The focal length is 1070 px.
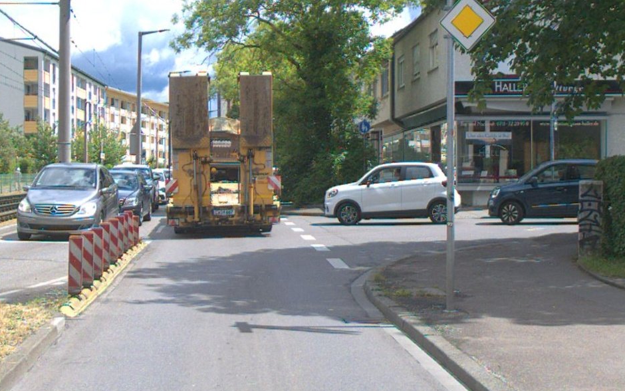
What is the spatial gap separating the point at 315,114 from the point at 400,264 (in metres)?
25.0

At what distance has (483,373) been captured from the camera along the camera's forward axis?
25.5ft

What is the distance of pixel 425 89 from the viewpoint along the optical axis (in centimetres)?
3902

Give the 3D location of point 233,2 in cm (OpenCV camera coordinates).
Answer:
(-279, -645, 3753)

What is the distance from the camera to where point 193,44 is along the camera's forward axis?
147ft

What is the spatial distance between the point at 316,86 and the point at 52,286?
90.4 ft

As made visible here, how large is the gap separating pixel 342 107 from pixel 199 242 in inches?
667

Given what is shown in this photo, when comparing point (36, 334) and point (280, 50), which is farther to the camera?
point (280, 50)

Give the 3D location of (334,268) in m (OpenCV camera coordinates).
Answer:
(0.33, 1.08, 16.83)

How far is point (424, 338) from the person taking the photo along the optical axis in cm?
990

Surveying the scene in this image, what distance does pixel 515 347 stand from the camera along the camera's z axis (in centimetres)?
885

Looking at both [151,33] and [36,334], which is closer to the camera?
[36,334]

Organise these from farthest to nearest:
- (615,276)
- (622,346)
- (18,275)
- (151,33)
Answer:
1. (151,33)
2. (18,275)
3. (615,276)
4. (622,346)

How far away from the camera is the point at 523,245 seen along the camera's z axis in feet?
63.2

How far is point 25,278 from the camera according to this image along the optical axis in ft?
47.2

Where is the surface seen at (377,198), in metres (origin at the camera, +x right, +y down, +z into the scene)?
(1.68, 0.07, 28.20)

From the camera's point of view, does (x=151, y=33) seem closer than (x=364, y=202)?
No

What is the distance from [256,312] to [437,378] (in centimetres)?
387

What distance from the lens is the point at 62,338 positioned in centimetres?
925

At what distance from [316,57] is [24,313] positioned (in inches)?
1227

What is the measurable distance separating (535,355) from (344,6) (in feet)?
94.5

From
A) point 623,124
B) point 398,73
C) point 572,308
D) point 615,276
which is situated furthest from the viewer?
point 398,73

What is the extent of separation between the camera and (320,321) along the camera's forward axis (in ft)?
35.8
